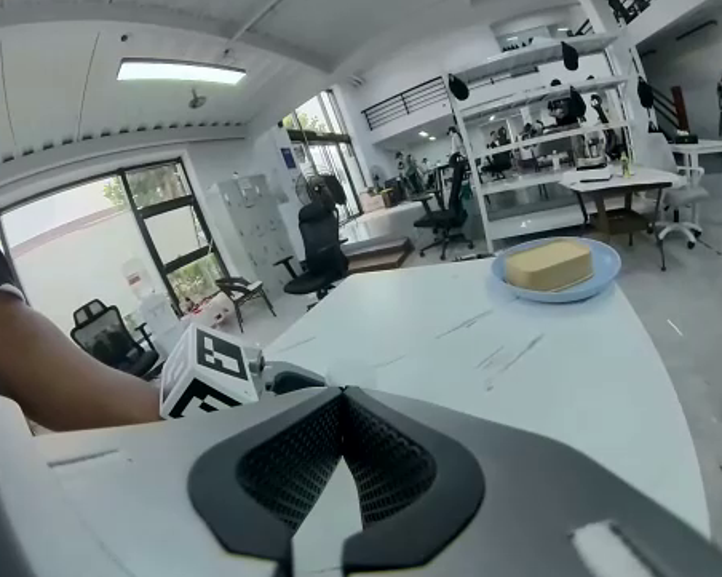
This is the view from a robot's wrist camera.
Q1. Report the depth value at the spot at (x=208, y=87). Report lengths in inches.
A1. The camera is 78.9 in from the spot at (x=208, y=87).

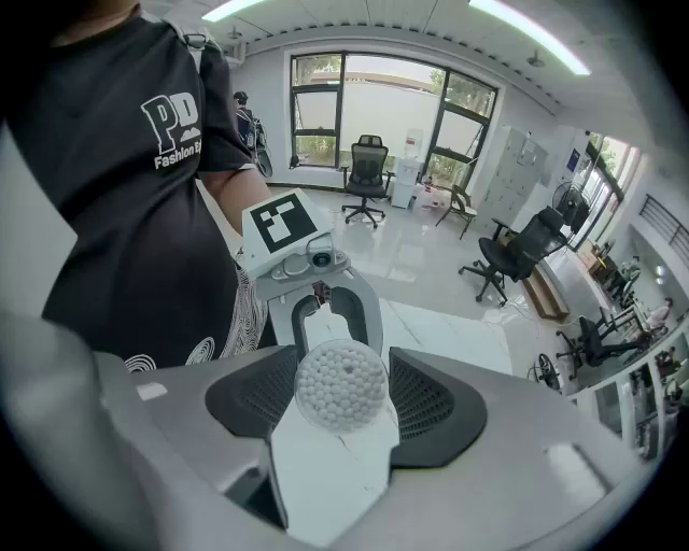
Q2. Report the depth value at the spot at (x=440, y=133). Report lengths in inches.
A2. The camera is 83.8 in from the spot at (x=440, y=133).

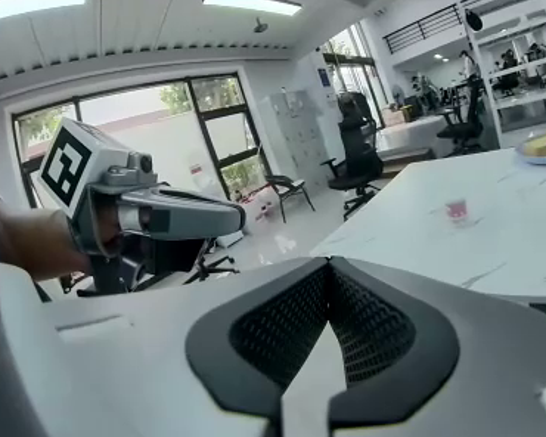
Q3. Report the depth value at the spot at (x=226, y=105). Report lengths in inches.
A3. The camera is 143.7 in from the spot at (x=226, y=105).

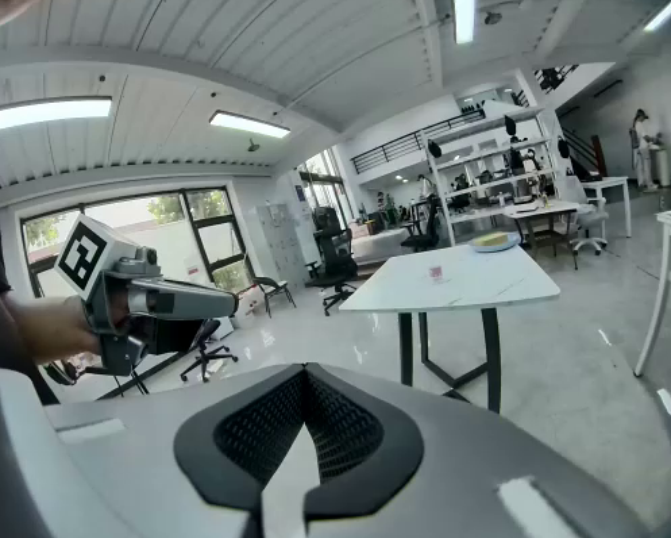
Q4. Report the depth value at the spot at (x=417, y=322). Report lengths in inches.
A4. The camera is 71.9 in from the spot at (x=417, y=322).

